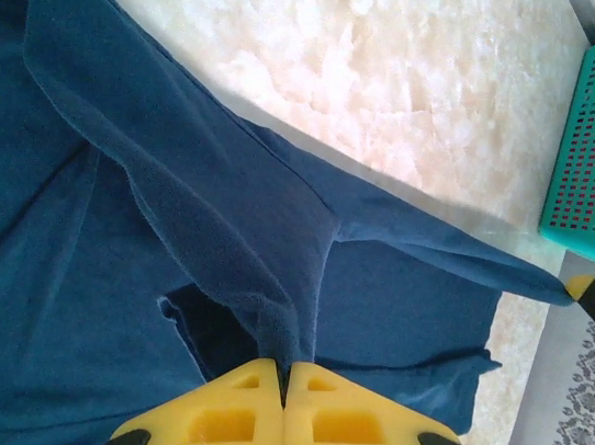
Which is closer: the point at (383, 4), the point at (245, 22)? The point at (245, 22).
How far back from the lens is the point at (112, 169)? About 21.9cm.
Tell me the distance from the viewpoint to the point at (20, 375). About 20.4cm.
